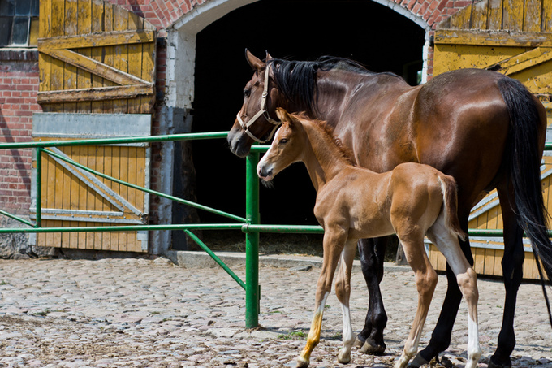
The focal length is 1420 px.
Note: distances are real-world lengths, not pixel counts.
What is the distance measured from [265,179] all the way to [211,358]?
110cm

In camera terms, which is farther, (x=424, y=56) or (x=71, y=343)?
(x=424, y=56)

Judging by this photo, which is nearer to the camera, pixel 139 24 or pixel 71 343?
pixel 71 343

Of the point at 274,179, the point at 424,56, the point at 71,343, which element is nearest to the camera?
the point at 71,343

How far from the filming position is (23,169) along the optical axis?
17.8 m

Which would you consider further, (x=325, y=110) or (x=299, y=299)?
(x=299, y=299)

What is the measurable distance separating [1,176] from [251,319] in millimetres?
8672

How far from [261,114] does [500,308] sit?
10.5ft

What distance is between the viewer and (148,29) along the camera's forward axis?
16566 mm

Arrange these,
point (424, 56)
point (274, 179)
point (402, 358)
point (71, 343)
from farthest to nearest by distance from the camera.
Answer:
point (274, 179)
point (424, 56)
point (71, 343)
point (402, 358)

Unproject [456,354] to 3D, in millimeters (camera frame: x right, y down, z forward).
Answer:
(1093, 1031, 8593)

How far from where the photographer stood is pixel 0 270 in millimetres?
16016

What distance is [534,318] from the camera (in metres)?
11.0

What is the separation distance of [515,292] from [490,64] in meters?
7.05

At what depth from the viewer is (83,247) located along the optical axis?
1717 centimetres

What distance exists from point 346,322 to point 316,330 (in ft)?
0.65

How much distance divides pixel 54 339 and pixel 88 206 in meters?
7.76

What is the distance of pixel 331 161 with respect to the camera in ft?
26.6

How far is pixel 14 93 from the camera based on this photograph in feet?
58.6

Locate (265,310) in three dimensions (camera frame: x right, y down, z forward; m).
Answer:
(-0.08, 1.03, 11.51)

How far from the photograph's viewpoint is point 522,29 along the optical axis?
1451 centimetres

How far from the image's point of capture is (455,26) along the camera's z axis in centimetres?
1481

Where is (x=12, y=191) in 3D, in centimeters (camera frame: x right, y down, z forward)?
(-331, 9, 1788)
